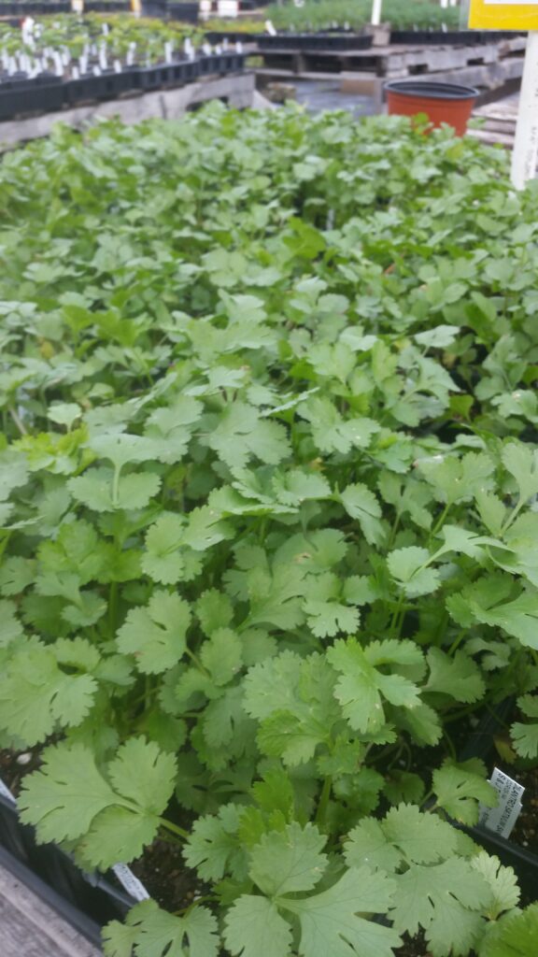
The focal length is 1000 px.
**Question:** How far is the black pot rim at pixel [431, 89] away from the orange plastic pot at pixel [431, 102]? Report lengths in metres.
**Answer:** 0.14

**Question:** Please tell me the depth of the orange plastic pot at pixel [431, 102] as seen from the camera. Report lengths in metres.
**Answer:** 2.15

**Question:** How long is the black pot rim from one end to the other? Report lengths in metres.
**Answer:** 0.21

**Question:** Length of the orange plastic pot at pixel [431, 102]? Report lengths in metres.
**Answer:** 0.19

